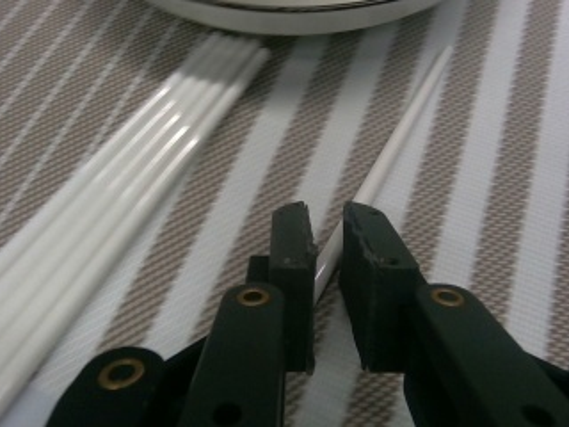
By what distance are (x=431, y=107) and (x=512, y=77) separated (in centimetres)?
3.4

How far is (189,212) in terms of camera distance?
12.0 centimetres

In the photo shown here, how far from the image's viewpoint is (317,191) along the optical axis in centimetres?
12.2

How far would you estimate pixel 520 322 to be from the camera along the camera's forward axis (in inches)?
4.13

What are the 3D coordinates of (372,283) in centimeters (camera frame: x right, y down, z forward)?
(1.6, 1.3, 7.1)

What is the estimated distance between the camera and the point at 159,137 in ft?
0.410

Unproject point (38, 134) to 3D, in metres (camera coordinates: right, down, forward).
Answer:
(-0.084, -0.027, 0.133)

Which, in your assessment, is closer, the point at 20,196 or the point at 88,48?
the point at 20,196

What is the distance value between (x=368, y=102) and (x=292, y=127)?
0.028 m

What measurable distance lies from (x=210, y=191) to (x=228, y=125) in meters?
0.025

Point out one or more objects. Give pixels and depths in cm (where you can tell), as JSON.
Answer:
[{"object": "saucer", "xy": [297, 13]}, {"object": "single white chopstick", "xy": [399, 145], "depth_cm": 12.7}]

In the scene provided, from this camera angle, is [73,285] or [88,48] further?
[88,48]

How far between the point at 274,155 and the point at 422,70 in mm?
64

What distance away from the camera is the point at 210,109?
0.129 m

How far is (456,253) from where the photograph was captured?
113mm

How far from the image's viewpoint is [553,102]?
0.133 meters

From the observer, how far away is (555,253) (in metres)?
0.112
